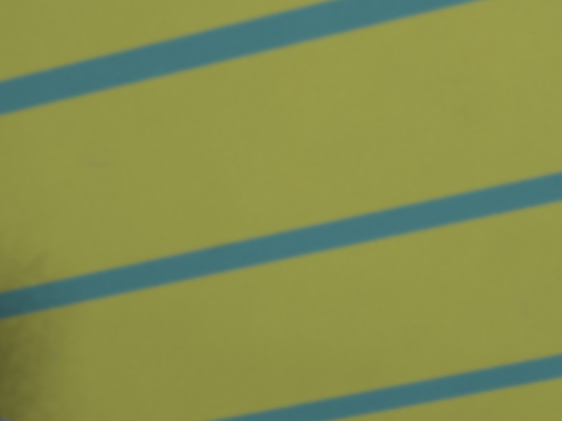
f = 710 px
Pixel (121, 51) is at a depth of 11.3 cm.
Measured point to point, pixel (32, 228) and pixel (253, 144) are 4.1 cm apart.
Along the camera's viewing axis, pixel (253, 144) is 11.8 cm out.
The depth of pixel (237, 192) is 12.0 cm.
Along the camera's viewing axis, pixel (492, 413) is 13.3 cm out.
